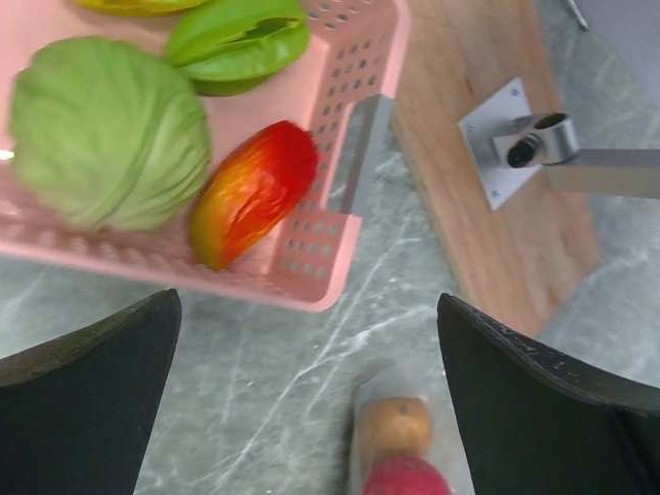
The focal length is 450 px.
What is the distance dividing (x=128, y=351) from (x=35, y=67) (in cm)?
15.8

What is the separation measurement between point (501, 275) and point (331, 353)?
211mm

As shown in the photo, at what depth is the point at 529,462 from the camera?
0.082 metres

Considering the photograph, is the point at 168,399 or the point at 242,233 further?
the point at 168,399

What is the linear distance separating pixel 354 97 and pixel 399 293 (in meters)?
0.193

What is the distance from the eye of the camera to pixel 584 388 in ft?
0.244

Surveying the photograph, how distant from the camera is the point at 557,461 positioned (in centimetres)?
7.2

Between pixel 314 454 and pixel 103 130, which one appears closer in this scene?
pixel 103 130

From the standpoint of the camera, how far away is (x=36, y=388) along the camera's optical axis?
0.247 feet

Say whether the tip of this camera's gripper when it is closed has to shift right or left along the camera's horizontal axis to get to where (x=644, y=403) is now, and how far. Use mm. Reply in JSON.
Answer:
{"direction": "right", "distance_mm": 52}

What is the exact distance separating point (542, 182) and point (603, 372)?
0.462 metres

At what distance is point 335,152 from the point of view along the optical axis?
12.10 inches

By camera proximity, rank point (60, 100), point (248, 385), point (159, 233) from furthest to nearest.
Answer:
point (248, 385), point (159, 233), point (60, 100)

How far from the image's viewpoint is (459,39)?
40.9 centimetres

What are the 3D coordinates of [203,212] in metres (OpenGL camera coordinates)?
(-0.079, 0.021, -0.276)

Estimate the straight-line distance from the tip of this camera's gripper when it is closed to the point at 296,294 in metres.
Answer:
0.137

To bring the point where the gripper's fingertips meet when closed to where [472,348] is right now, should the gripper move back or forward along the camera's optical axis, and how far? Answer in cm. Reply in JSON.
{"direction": "back", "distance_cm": 3.6}

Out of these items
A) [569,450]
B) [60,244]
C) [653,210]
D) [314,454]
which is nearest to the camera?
[569,450]

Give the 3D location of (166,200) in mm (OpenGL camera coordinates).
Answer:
(-86, 25, -234)

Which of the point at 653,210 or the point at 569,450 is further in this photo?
the point at 653,210

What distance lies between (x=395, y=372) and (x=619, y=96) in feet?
1.567

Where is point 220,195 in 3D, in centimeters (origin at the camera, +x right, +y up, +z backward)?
(-6.8, 3.2, -27.4)

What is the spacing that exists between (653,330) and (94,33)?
83.7 cm

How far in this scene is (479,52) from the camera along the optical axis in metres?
0.423

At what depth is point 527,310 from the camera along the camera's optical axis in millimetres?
505

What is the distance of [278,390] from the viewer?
36.1 centimetres

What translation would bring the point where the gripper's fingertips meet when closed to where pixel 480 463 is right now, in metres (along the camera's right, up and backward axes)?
(0.044, -0.034, 0.042)
